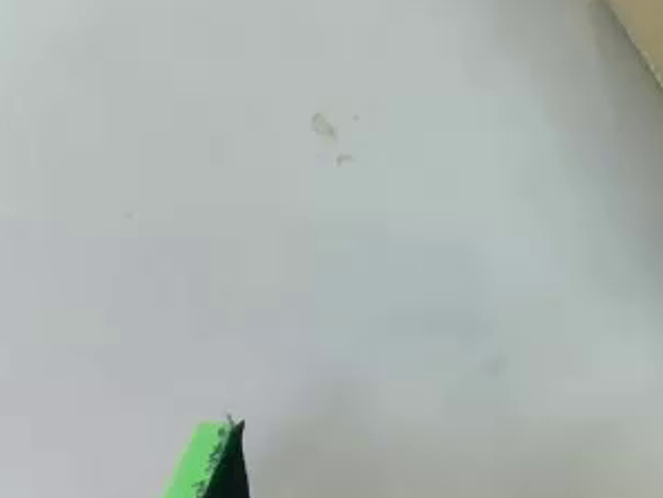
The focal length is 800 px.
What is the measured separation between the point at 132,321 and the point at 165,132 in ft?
0.201

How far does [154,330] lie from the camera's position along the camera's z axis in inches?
9.68

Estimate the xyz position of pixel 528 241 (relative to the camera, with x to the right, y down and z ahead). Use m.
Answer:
(0.055, -0.002, 0.221)

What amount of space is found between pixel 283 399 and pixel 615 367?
9.6 cm

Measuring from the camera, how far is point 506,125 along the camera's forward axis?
228 millimetres

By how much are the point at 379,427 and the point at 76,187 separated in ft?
0.419

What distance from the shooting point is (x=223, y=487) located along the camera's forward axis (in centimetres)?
13.0

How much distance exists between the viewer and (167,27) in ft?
0.864

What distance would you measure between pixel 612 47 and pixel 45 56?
194mm

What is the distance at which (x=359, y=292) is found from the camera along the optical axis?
232 millimetres

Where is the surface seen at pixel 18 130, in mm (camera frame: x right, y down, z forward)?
(-113, -43, 273)

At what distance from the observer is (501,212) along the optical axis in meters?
0.224

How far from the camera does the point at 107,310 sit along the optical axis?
251mm

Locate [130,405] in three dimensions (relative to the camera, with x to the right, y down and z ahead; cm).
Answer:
(-6.4, 4.8, 24.4)

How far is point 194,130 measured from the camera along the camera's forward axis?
25.4 cm

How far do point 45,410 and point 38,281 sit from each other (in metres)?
0.043

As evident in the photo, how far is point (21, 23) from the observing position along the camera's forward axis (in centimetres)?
28.1

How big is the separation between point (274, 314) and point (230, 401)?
2.9 centimetres
